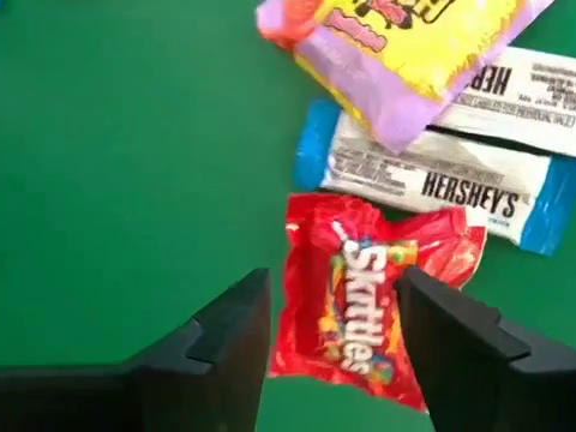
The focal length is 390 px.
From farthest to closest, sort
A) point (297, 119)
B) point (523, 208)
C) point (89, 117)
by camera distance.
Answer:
point (89, 117) > point (297, 119) > point (523, 208)

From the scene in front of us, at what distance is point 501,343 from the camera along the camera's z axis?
62 mm

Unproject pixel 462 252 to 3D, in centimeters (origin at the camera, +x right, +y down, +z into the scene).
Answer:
(6.0, 1.3, 13.1)

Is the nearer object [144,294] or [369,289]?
[369,289]

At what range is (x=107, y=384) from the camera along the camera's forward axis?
34 mm

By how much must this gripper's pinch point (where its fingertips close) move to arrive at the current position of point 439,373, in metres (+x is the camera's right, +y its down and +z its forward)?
(0.017, 0.014, -0.031)

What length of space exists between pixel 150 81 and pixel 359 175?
0.326 feet

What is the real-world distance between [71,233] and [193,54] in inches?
4.11

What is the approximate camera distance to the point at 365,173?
5.52 inches

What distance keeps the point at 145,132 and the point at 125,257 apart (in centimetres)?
5.9

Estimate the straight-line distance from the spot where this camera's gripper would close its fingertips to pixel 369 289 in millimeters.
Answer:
29

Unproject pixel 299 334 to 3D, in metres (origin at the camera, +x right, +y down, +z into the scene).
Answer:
(0.005, 0.047, 0.154)

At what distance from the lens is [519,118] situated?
0.122 m

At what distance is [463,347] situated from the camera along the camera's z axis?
69mm

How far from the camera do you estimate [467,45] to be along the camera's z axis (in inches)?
4.84

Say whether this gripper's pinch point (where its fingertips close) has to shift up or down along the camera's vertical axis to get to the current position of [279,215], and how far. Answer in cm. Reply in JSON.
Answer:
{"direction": "up", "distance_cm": 1.9}

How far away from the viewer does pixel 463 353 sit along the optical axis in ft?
0.226

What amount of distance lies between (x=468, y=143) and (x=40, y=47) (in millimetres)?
193

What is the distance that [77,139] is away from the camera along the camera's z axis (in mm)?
184

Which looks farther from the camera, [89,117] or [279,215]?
[89,117]

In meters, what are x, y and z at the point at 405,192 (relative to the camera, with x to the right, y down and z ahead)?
(0.041, -0.008, 0.136)

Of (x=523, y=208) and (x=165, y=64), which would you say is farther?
(x=165, y=64)

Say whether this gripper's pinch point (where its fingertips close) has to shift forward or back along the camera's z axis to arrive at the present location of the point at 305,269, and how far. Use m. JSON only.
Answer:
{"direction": "forward", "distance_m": 0.036}

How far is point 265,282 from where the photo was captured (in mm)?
91

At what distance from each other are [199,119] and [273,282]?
0.075 m

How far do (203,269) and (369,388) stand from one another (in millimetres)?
85

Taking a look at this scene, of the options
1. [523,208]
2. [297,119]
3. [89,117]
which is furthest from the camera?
[89,117]
